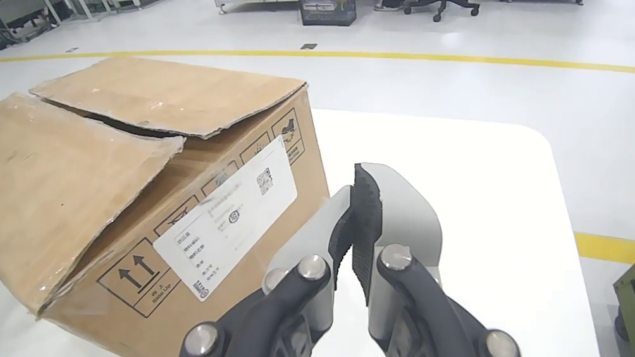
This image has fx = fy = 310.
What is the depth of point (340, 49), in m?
2.291
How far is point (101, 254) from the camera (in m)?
0.158
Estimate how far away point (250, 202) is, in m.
0.245
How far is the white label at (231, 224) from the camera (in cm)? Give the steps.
Physical size ≈ 12.0 cm
Endpoints: (176, 273), (292, 173)
Size in pixels = sqrt((292 - 176)^2 + (273 - 173)^2) = 153 px
Distance = focal length * physical size / size in pixels = 310 * 12.0 / 153 = 24.3 cm
